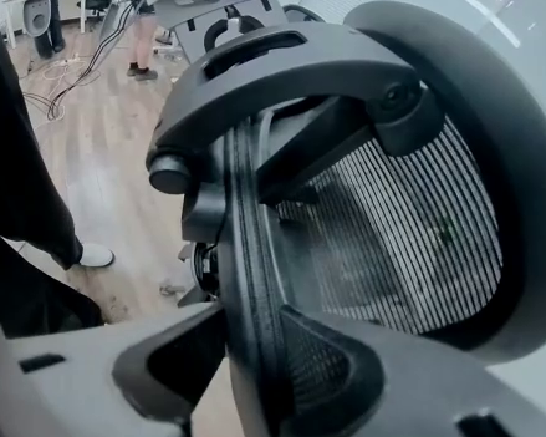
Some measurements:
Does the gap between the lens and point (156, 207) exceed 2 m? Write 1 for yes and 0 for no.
0

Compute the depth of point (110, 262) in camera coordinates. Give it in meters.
Approx. 0.788 m

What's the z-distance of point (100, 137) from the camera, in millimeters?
Approx. 1003 mm

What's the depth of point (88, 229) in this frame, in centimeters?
Approx. 78.3 cm

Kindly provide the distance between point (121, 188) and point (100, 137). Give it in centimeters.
Approx. 52.2 cm

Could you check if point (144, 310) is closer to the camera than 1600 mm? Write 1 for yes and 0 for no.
1

